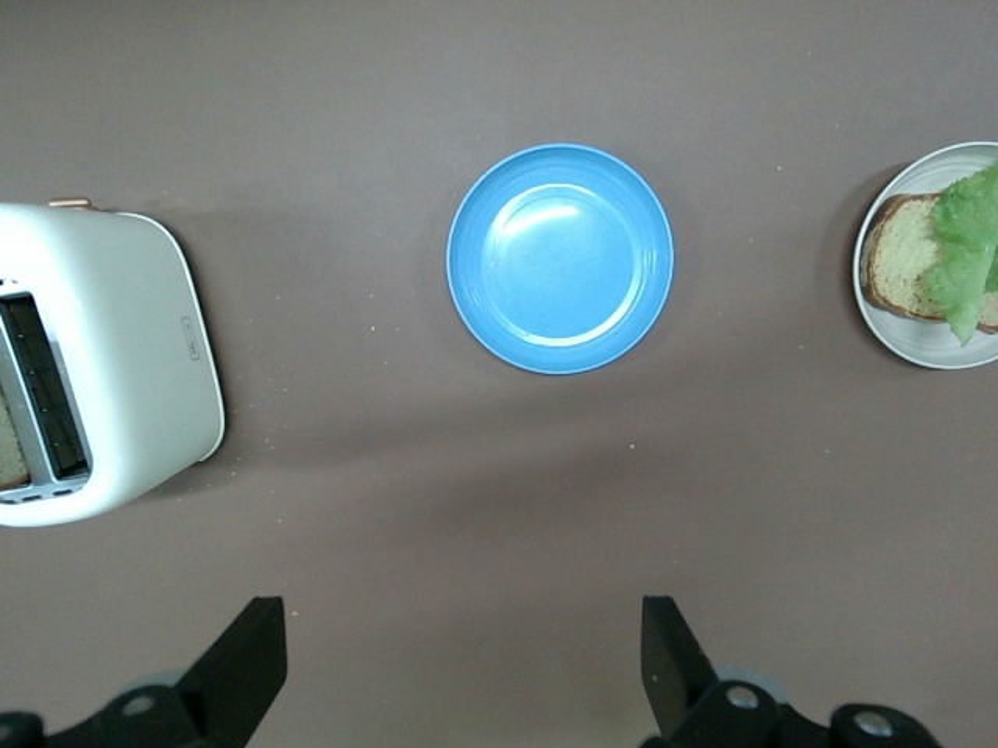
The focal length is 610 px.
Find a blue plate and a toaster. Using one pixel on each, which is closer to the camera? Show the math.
Blue plate: at (559, 248), depth ≈ 54.2 cm
Toaster: at (109, 377), depth ≈ 41.3 cm
Comparison: 41.3 < 54.2
Closer: toaster
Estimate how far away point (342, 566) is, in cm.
60.5
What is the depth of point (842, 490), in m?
0.597
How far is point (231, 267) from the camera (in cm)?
55.0
